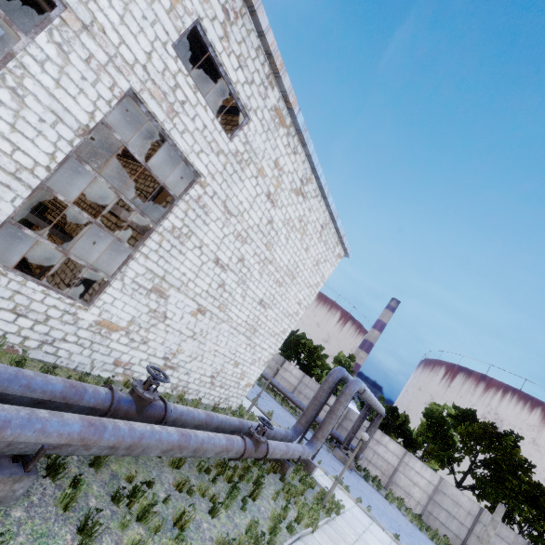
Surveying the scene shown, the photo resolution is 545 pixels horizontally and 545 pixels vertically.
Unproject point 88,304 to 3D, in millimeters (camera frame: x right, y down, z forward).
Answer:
(-5300, 931, 8356)

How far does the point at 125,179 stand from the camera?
13502 millimetres

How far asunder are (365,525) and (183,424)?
456 inches

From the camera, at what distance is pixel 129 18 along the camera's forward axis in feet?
21.7

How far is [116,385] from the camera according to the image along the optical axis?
9.50 meters

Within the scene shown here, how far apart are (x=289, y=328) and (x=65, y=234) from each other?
11679 mm

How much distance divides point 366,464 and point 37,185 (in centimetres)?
3116

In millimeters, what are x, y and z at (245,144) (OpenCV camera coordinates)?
(-943, -4248, 10025)

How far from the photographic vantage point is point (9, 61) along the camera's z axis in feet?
18.4

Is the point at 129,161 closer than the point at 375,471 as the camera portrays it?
Yes

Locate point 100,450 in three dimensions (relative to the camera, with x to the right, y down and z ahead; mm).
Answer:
(-2884, 2987, 4803)

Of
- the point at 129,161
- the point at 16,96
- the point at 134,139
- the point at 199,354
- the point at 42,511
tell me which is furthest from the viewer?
the point at 134,139

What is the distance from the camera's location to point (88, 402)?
550cm

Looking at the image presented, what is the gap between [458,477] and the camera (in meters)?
69.6

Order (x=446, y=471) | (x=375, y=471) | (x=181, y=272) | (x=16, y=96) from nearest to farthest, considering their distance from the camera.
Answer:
(x=16, y=96)
(x=181, y=272)
(x=375, y=471)
(x=446, y=471)

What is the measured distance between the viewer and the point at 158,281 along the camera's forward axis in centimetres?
956

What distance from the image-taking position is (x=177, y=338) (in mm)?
11063

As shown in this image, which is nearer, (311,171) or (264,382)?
(311,171)

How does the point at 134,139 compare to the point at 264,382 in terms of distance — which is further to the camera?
the point at 264,382

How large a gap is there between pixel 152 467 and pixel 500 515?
23.8 m

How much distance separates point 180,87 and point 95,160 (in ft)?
37.1

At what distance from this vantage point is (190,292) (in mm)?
10684

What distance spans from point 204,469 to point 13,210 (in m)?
8.02
